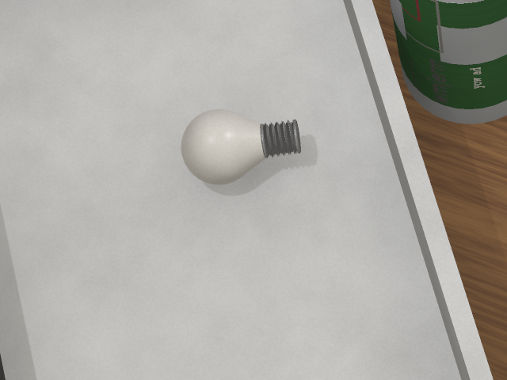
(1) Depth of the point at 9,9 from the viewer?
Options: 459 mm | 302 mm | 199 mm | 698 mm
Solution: 698 mm
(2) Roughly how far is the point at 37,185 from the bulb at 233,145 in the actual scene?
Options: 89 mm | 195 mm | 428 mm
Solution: 89 mm
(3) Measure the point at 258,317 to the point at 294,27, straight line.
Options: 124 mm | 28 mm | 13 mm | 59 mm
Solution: 124 mm
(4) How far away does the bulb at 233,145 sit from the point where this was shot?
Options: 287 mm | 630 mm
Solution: 630 mm
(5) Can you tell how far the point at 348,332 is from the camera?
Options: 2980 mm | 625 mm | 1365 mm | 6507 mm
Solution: 625 mm
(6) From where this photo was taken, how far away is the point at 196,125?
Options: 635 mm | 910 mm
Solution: 635 mm
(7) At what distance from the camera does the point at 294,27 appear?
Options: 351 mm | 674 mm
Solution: 674 mm
